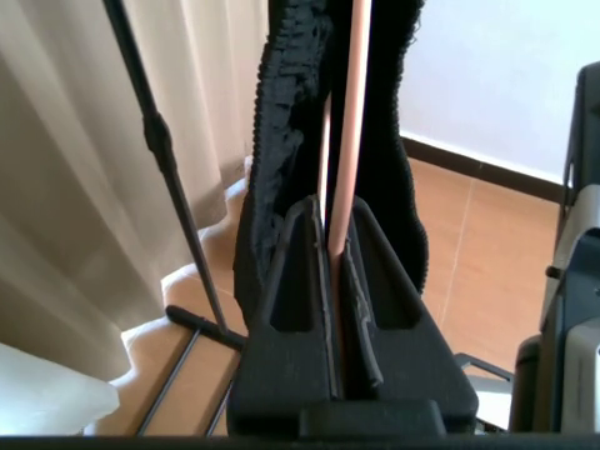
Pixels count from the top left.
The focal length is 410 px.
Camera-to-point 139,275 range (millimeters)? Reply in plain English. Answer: It's 1022 mm away.
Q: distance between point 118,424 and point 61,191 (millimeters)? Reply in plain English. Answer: About 681 mm apart.
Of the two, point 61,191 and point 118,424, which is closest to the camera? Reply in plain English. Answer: Point 61,191.
